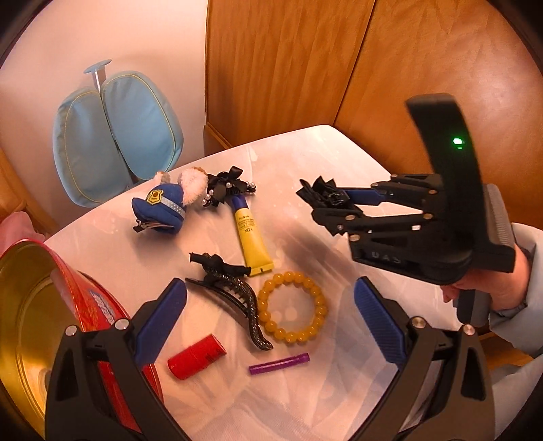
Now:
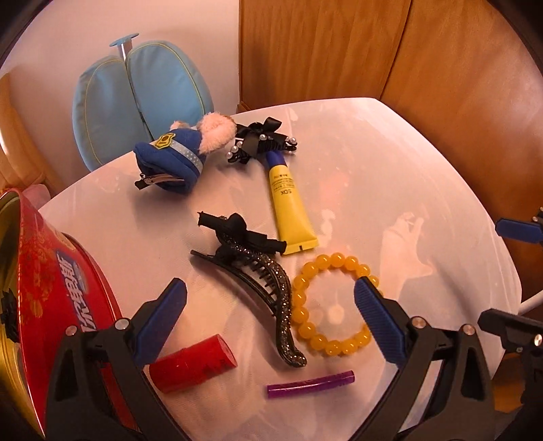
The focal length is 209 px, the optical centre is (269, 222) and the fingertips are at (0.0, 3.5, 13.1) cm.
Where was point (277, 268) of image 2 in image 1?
[246, 286]
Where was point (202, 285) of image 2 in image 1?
[195, 301]
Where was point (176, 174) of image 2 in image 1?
[168, 223]
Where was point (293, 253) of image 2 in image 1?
[256, 274]
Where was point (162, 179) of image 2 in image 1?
[155, 225]
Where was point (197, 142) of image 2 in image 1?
[180, 196]
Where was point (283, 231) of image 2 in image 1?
[248, 259]
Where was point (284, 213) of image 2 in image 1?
[248, 246]
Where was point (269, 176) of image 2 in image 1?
[235, 216]
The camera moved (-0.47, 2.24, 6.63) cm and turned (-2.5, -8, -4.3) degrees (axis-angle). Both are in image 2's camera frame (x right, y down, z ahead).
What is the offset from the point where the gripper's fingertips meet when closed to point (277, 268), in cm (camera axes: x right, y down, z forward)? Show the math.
Same point in image 1: (246, 286)
Lens distortion: small
Without the rotation = (246, 286) rotated by (2.5, 8, 4.3) degrees = (271, 275)
Shift in y = 275 − 268 = 7 px, too small to triangulate
Estimated depth ≈ 13.2 cm
Right of the camera = (x − centre x) × depth ÷ focal length = (277 − 269) × 13.2 ÷ 209 = 0.5 cm
Down from the camera = (y − centre y) × depth ÷ focal length = (268 − 222) × 13.2 ÷ 209 = 2.9 cm
Offset = (right, down, depth) − fingertips = (0.5, 2.9, 13.2) − (0.0, 3.5, 13.1) = (0.5, -0.6, 0.1) cm
Between the fingers? yes
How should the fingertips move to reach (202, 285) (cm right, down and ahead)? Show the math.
Same point in image 1: (195, 301)
Lens distortion: too large to triangulate
Estimated depth ≈ 14.2 cm
Right of the camera ≈ -4.9 cm
Down from the camera ≈ 4.5 cm
Offset = (right, down, depth) − fingertips = (-4.9, 4.5, 14.2) − (0.0, 3.5, 13.1) = (-4.9, 1.0, 1.1) cm
Between the fingers? maybe
